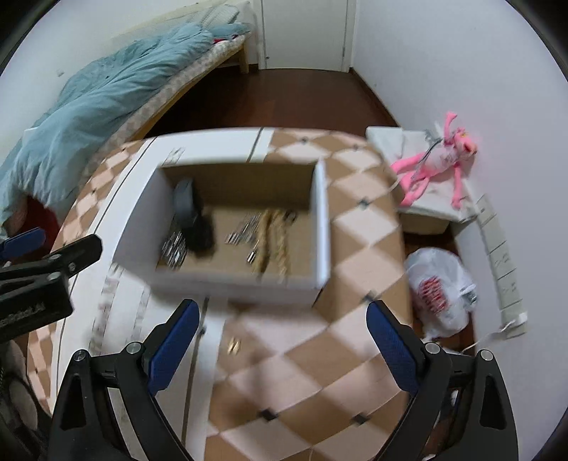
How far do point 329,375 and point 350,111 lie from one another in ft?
4.918

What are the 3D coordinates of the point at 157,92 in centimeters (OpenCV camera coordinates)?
(-43.3, -51.9, 53.6)

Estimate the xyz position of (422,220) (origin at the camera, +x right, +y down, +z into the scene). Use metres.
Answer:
(0.446, -0.068, 0.595)

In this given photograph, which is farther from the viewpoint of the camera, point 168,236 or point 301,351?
point 168,236

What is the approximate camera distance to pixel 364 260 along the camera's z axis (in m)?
0.219

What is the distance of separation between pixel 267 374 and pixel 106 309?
8.00 inches

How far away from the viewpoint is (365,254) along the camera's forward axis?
22.2cm

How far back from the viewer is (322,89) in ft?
4.646

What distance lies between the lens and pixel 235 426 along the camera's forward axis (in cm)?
13.9

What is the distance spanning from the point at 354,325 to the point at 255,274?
0.106 m

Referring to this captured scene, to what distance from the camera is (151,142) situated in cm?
35.0

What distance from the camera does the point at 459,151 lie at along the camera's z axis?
1.565 feet

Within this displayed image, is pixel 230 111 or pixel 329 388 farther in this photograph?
pixel 230 111

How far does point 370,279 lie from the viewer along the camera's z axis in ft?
0.682

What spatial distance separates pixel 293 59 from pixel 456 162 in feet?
6.505

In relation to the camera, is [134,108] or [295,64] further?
[295,64]

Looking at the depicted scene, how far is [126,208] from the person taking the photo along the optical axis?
0.266m
